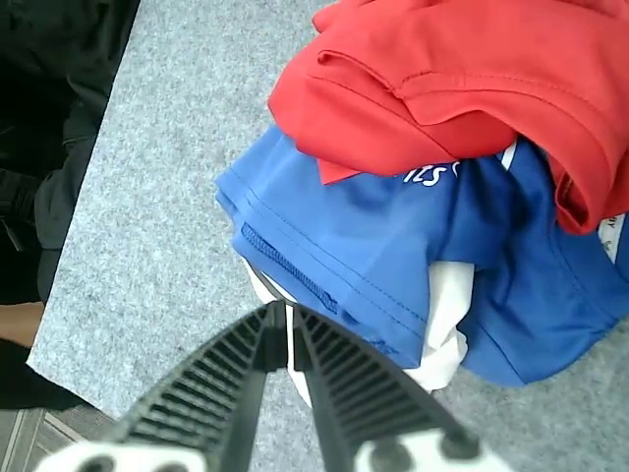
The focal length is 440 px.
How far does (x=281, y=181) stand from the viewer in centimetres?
27.7

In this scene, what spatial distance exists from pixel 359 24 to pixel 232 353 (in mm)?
169

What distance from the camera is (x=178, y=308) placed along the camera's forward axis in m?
0.35

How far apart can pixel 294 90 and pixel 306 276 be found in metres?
0.10

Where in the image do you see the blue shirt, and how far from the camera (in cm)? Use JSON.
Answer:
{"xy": [373, 257], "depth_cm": 20.9}

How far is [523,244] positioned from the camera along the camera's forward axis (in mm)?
254

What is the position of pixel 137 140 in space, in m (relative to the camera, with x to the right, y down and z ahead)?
(-0.155, -0.086, 0.394)

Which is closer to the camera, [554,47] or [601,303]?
[554,47]

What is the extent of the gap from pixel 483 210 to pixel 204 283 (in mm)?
217

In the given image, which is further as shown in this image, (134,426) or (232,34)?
(232,34)

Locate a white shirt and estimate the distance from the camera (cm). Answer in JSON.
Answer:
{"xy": [442, 348], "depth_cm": 21.8}

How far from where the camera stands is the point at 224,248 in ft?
1.13

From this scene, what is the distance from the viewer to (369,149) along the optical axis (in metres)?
0.22

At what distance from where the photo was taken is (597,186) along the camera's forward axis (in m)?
0.20

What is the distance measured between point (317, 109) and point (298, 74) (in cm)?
3.7

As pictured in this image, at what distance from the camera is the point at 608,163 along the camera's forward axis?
196mm

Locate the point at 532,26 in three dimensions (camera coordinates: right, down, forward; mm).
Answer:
(96, -93, 195)

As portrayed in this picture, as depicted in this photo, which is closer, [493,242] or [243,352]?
[243,352]

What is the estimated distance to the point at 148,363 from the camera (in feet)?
1.17
